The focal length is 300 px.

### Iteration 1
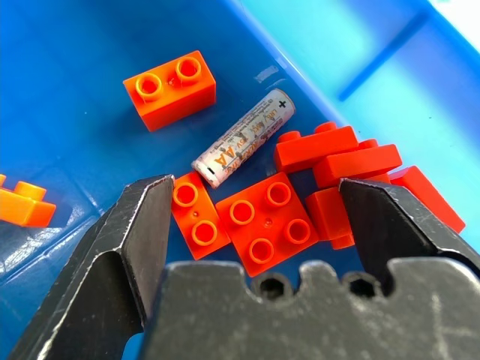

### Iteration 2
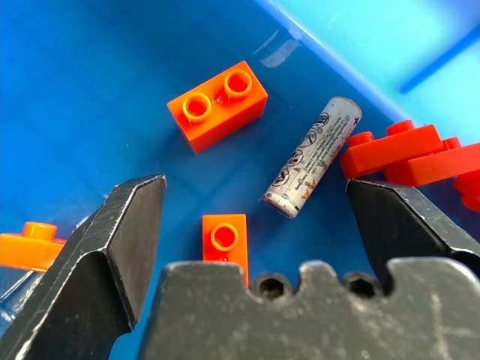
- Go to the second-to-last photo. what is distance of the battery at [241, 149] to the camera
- 113 millimetres.
